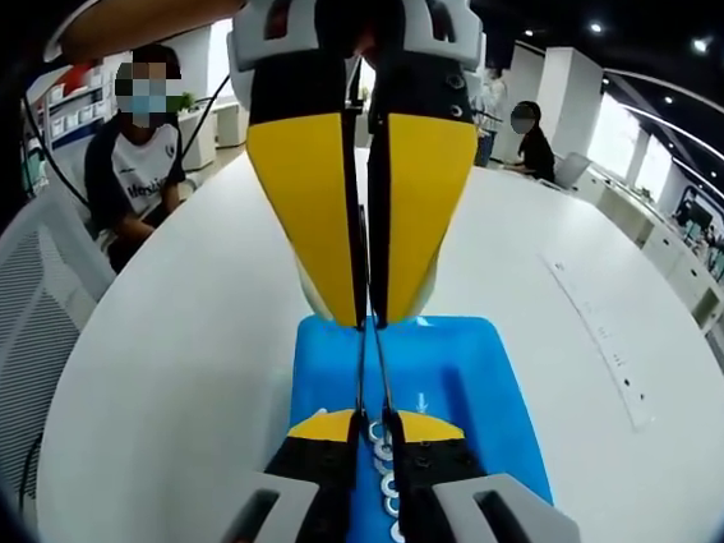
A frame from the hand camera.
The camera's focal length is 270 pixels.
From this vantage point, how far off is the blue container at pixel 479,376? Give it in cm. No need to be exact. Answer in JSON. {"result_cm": 16}
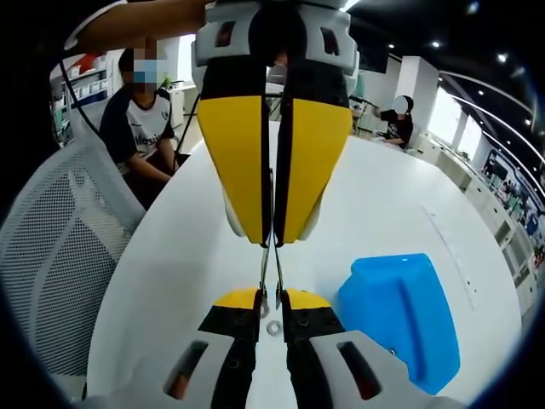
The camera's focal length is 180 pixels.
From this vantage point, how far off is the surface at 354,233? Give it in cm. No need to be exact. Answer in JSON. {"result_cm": 25}
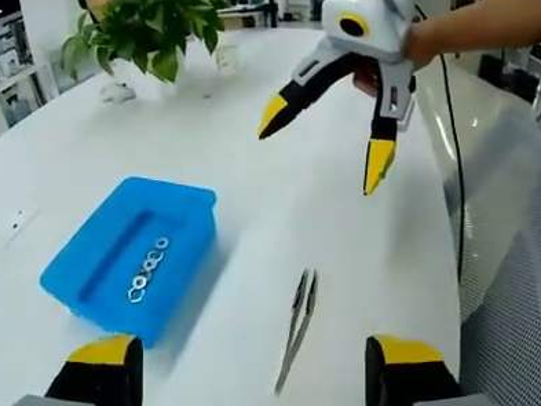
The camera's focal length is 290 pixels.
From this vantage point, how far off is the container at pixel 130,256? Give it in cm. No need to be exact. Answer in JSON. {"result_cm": 29}
